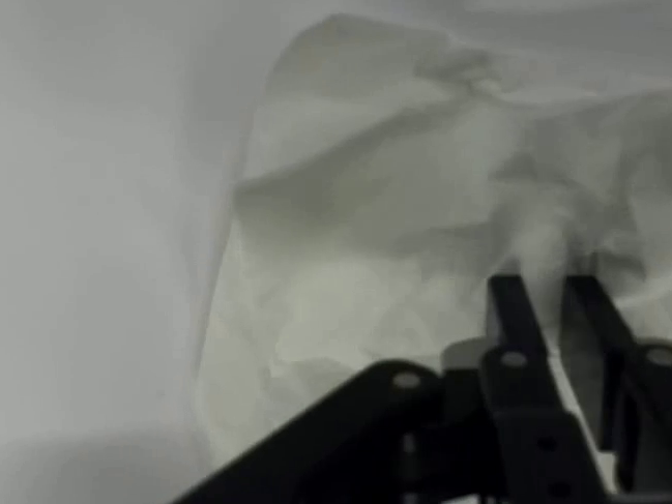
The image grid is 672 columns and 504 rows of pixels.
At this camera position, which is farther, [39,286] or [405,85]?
[39,286]

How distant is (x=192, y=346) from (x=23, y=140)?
5.9 centimetres

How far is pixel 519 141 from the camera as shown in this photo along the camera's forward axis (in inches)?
6.29

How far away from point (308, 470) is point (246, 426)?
9.3cm

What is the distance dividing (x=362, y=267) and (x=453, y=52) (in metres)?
0.052

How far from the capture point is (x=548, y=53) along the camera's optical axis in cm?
15.7

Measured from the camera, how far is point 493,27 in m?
0.156

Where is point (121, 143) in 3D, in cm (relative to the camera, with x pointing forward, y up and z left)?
(17.1, 2.4, 4.7)

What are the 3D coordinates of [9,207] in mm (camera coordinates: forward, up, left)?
(178, 10, 72)

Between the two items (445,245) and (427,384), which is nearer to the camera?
(427,384)

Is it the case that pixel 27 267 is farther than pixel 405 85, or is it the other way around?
pixel 27 267

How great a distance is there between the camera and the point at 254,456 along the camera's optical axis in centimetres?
10.5

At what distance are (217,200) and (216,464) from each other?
0.068m

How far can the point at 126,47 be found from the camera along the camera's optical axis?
16.4 centimetres

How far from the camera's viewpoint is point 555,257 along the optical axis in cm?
16.7

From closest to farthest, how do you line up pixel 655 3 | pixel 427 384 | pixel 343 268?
pixel 427 384 < pixel 655 3 < pixel 343 268

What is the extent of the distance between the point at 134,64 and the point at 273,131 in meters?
0.032

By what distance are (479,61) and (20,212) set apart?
0.353ft

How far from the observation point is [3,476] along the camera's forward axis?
0.201 meters

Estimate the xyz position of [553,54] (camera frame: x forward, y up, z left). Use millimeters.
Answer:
(157, 42, -46)

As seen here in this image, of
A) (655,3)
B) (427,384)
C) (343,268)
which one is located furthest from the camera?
(343,268)

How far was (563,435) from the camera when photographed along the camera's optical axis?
0.098 m

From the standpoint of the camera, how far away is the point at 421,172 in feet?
0.541
